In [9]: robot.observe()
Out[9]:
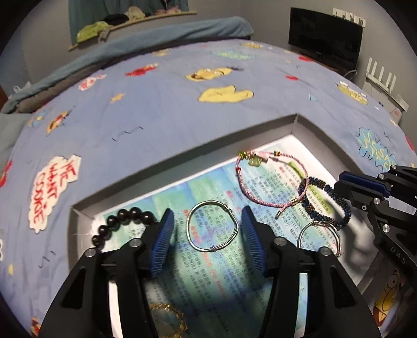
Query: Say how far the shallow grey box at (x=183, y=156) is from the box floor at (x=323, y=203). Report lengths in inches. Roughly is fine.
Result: Around 6 in.
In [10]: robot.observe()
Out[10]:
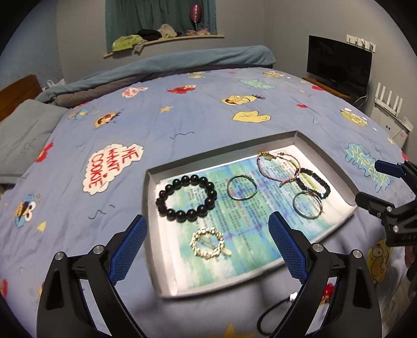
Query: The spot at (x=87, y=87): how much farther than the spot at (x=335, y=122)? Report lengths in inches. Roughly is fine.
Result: Around 14 in.
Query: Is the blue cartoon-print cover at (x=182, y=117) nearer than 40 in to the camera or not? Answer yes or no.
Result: Yes.
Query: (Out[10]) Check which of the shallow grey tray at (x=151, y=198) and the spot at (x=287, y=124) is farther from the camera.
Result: The spot at (x=287, y=124).
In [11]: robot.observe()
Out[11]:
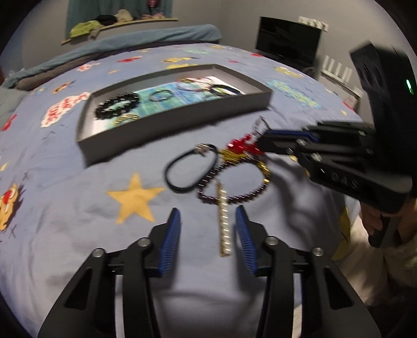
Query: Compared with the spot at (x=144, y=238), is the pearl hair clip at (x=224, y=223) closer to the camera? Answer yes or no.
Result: No.
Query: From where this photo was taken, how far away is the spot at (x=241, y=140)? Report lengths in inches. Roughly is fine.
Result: Around 7 in.
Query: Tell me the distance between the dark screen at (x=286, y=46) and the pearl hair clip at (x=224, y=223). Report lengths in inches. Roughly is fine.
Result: Around 68 in.
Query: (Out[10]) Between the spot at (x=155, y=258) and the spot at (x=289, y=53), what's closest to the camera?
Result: The spot at (x=155, y=258).
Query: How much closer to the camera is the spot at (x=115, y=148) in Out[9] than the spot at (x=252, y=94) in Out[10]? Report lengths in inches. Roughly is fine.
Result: 12 in.
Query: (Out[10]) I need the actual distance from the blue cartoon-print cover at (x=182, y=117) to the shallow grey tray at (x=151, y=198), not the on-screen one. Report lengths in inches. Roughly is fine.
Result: Around 11 in.
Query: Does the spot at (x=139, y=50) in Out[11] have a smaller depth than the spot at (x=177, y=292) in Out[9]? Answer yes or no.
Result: No.
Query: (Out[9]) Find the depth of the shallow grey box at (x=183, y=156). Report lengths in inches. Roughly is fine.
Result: Around 6 in.
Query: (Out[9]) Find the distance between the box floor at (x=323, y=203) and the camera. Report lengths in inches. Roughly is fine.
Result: Around 5 in.
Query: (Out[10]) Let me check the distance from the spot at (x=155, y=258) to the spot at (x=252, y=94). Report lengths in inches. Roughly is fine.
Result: Around 23 in.
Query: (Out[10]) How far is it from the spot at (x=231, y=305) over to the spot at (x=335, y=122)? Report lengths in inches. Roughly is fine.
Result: Around 21 in.
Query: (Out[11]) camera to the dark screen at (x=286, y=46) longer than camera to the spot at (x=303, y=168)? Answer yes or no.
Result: Yes.
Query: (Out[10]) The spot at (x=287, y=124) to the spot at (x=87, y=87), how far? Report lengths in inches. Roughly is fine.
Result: Around 45 in.
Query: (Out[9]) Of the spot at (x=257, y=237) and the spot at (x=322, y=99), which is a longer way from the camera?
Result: The spot at (x=322, y=99).
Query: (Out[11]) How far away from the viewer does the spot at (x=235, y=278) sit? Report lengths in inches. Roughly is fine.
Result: Around 4 in.
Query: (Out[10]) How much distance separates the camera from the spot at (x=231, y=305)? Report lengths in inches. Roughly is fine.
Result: Around 5 in.
